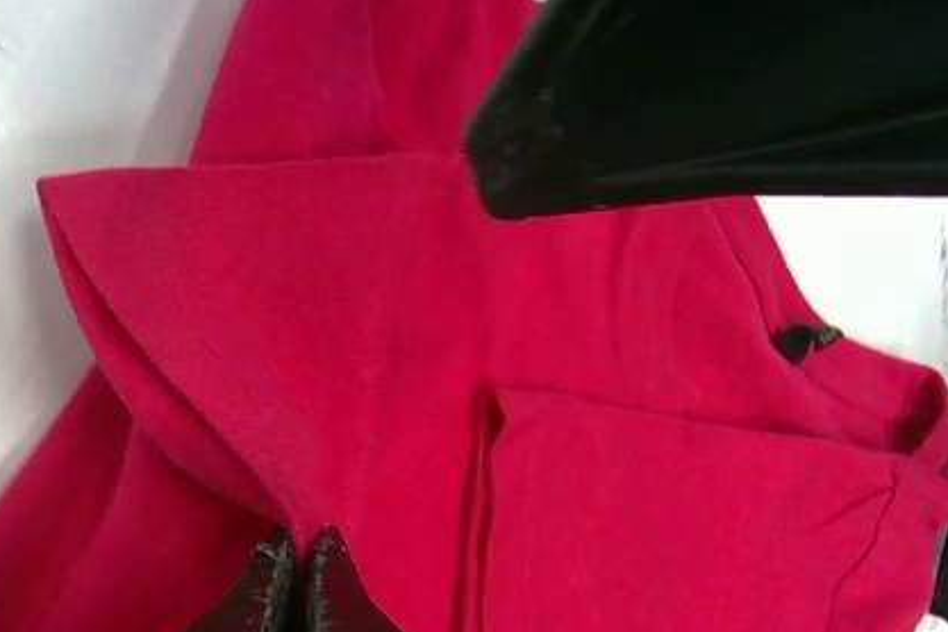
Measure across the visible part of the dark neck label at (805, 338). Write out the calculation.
Physical size ≈ 1.8 cm
Opposite edges: (779, 352), (830, 326)
Size in pixels = sqrt((830 - 779)^2 + (352 - 326)^2) = 57 px
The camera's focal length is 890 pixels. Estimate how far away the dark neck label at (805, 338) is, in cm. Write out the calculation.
Depth = focal length * physical size / size in pixels = 890 * 1.8 / 57 = 28.1 cm
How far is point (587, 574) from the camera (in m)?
0.24
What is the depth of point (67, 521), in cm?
16.4
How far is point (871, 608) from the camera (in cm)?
30.9
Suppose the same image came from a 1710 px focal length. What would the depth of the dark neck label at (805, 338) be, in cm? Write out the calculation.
Depth = focal length * physical size / size in pixels = 1710 * 1.8 / 57 = 54.0 cm
